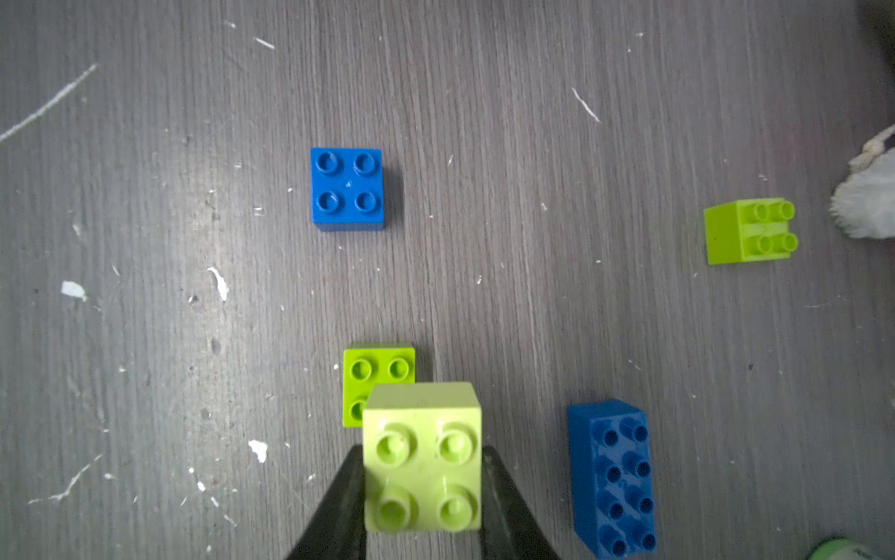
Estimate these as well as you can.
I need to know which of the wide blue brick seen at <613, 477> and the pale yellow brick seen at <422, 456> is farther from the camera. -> wide blue brick
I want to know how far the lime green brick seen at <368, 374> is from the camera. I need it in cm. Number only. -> 13.7
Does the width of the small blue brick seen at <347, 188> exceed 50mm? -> Nope
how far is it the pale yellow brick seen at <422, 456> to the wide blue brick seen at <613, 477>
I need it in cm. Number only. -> 12.2
